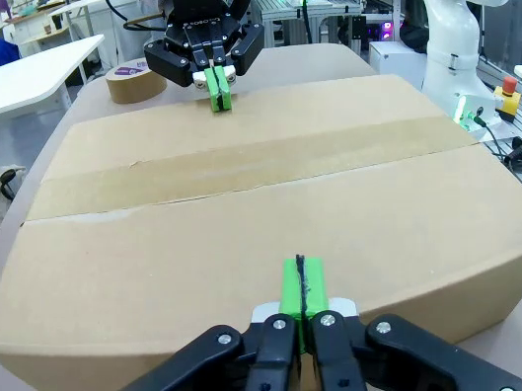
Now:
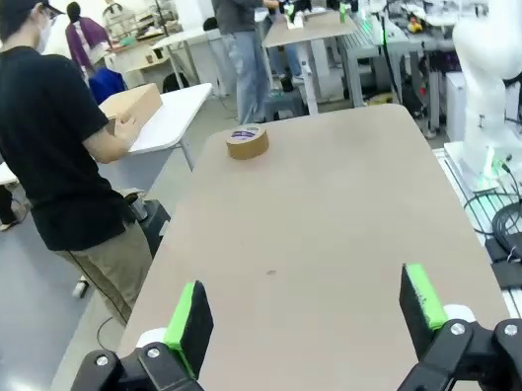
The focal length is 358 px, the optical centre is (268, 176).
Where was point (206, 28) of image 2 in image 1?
out of view
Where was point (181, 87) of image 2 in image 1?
hidden
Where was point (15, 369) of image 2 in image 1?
out of view
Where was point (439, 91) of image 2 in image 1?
hidden
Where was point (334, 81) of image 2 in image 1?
hidden
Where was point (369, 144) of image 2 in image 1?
[308, 81]
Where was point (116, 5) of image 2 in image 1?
out of view
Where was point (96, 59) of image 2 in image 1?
out of view
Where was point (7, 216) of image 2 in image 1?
out of view
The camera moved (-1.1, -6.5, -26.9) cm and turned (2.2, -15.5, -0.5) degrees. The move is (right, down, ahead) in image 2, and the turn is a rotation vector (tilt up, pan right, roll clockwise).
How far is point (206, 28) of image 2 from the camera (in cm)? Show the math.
Match in image 1: out of view, so can't triangulate
Depth ≈ 321.7 cm
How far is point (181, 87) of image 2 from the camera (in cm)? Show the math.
Match in image 1: hidden, so can't triangulate
Depth ≈ 382.6 cm
